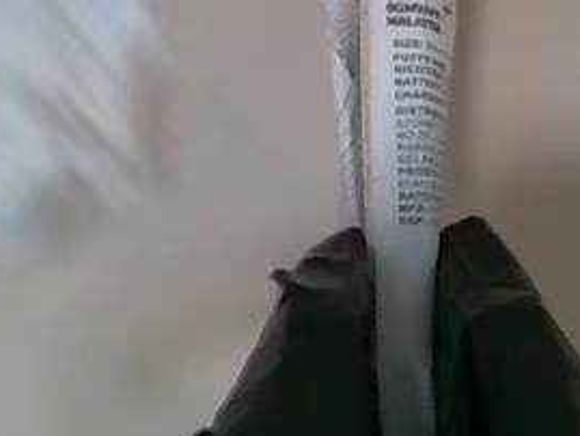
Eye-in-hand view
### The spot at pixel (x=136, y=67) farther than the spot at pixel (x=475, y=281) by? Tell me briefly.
Just about 64 millimeters.

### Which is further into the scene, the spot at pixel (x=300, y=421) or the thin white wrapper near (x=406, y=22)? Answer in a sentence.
It's the thin white wrapper near (x=406, y=22).

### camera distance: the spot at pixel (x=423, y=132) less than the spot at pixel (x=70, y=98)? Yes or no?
yes

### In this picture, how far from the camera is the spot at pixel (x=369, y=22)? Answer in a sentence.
The depth is 94 millimeters.

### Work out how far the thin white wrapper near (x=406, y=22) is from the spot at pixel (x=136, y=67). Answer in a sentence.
The distance is about 63 millimeters.

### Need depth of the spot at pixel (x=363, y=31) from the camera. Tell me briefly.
Maybe 95 millimeters.

